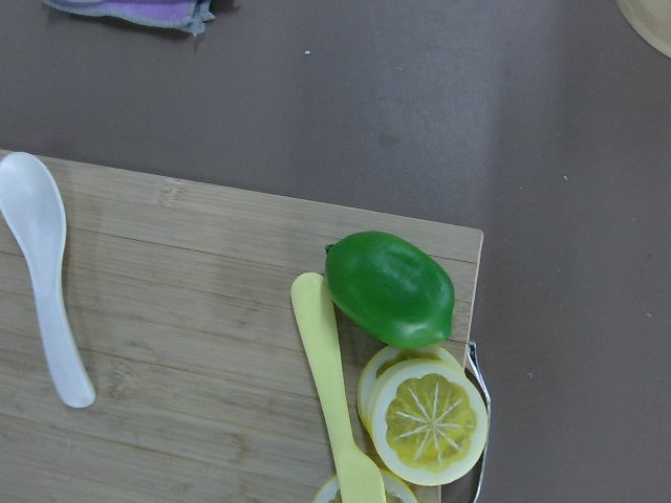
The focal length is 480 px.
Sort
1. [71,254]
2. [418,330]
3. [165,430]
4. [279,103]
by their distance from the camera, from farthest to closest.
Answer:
[279,103] > [71,254] > [165,430] > [418,330]

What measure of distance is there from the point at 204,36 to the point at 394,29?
0.127 m

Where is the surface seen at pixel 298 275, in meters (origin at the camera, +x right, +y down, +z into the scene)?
(-0.022, 0.014, 0.277)

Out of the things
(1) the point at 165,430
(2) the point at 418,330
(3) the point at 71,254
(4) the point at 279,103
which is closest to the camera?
(2) the point at 418,330

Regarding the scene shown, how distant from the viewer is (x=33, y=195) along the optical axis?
0.281 metres

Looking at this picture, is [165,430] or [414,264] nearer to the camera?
[414,264]

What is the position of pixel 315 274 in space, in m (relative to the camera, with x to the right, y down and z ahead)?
(-0.012, 0.013, 0.269)

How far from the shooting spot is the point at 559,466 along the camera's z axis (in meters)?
0.264

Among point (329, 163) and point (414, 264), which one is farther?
point (329, 163)

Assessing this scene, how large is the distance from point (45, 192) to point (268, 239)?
0.433 feet

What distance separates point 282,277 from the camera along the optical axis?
0.909ft

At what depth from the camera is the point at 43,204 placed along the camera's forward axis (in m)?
0.281

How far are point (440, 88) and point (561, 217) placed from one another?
0.110 metres

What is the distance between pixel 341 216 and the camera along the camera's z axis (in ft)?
0.924

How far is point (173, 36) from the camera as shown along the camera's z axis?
1.079 feet

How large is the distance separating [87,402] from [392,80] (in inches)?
10.39

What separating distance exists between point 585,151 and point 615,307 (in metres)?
0.095

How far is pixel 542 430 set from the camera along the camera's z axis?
0.268 metres

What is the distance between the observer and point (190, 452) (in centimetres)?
26.2

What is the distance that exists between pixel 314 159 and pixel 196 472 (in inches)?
7.56

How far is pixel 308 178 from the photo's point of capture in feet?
0.997

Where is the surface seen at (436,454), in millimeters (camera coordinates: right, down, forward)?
(49, 101, 238)

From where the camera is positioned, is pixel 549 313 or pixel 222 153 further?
pixel 222 153
